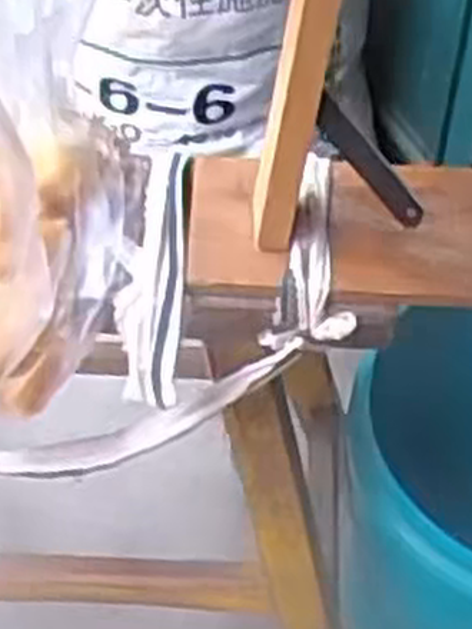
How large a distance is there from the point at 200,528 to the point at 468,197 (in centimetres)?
44.3

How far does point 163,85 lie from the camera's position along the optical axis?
40.53 inches

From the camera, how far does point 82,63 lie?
1.026 meters

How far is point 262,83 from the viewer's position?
3.421ft

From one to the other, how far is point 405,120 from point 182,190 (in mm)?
652

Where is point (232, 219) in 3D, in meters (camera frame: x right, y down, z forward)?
(-0.002, -0.053, 0.618)

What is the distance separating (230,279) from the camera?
0.589 meters

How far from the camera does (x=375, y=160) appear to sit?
586mm

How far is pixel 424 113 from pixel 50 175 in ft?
2.276

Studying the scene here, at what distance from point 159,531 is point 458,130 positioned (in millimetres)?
510

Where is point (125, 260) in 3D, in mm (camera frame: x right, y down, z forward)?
(-59, -29, 605)

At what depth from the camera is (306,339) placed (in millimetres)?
587

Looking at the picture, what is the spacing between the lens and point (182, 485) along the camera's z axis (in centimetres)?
94.7

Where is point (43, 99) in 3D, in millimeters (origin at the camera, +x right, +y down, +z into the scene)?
(-98, -111, 575)

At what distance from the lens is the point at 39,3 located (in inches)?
26.87

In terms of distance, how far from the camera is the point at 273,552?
0.703m
